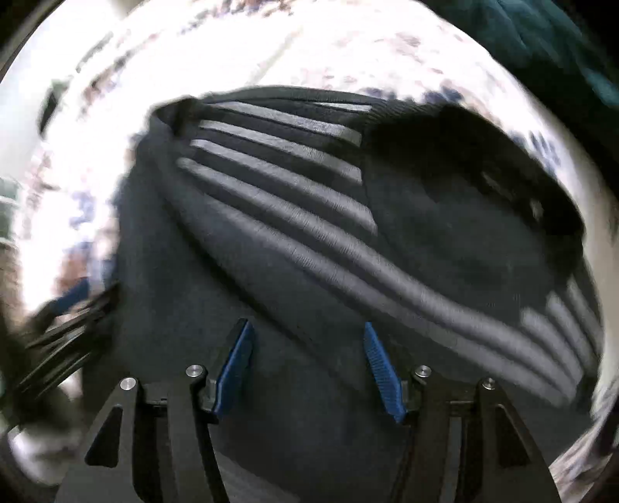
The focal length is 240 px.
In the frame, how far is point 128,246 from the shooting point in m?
0.144

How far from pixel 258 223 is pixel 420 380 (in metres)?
0.114

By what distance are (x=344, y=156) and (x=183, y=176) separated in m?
0.118

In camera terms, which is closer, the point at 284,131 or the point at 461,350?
the point at 461,350

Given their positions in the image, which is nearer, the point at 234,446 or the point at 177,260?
the point at 234,446

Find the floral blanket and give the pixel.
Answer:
(240, 50)

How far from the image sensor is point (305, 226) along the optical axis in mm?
128

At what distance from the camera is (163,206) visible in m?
0.147

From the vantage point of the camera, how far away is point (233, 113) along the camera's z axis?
0.153 metres

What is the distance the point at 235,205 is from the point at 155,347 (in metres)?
0.107

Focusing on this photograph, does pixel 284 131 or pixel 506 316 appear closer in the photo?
pixel 506 316

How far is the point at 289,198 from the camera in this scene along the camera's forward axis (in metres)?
0.133

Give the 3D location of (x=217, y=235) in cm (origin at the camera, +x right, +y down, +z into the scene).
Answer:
(-5.6, -1.5, 13.1)

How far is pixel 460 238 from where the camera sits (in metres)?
0.112

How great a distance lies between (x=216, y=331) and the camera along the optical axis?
11.9cm

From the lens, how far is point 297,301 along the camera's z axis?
0.118 m

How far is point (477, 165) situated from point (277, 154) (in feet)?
0.419

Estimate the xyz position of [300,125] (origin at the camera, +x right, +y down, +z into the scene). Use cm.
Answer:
(-0.8, -9.0, 13.8)
